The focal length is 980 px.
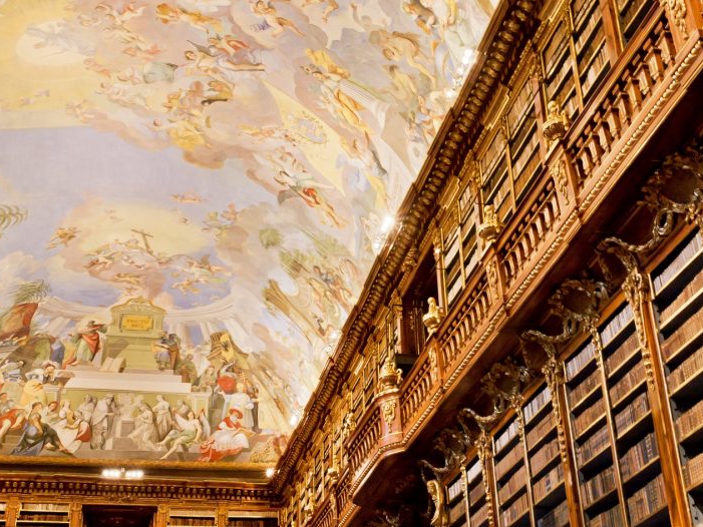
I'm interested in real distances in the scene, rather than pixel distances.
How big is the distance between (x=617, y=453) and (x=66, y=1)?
389 inches

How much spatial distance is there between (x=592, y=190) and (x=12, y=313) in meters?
15.3

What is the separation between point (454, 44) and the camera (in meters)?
11.5

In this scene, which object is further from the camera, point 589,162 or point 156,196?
point 156,196

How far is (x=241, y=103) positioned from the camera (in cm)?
1515

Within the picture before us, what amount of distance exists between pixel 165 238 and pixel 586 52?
1178 cm

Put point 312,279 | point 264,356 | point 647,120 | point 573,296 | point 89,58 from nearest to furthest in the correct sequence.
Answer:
point 647,120, point 573,296, point 89,58, point 312,279, point 264,356

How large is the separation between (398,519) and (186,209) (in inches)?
320

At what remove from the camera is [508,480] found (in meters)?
9.03

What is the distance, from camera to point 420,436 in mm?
10435

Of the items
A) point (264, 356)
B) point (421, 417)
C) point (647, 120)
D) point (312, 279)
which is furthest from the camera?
point (264, 356)

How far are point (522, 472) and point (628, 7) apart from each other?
4066mm

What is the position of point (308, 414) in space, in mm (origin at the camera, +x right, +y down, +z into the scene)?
(-778, 2722, 17737)

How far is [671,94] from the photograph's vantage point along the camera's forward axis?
5995 millimetres

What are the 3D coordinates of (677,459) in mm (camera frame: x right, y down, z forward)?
(2003, 1205, 6028)

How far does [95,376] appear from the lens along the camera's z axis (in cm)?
2138

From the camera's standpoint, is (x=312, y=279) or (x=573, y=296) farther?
(x=312, y=279)

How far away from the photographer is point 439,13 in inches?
457

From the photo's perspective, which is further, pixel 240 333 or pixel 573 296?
pixel 240 333

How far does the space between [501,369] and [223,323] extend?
12.7 metres

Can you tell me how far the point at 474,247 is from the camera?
10.8 m

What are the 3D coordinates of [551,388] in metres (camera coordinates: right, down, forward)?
(1.65, 1.03, 8.12)

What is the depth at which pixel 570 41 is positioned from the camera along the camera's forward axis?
29.4 feet
